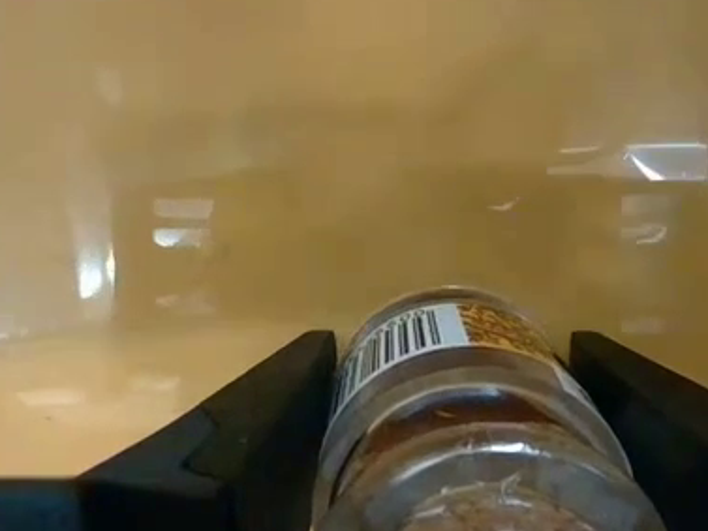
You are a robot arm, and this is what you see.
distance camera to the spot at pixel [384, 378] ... 8.1 cm.
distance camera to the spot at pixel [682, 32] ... 9.3 cm.
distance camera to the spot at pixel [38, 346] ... 11.6 cm.
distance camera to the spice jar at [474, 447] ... 6.3 cm.
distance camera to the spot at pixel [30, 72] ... 10.0 cm.
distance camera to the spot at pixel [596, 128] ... 9.7 cm.
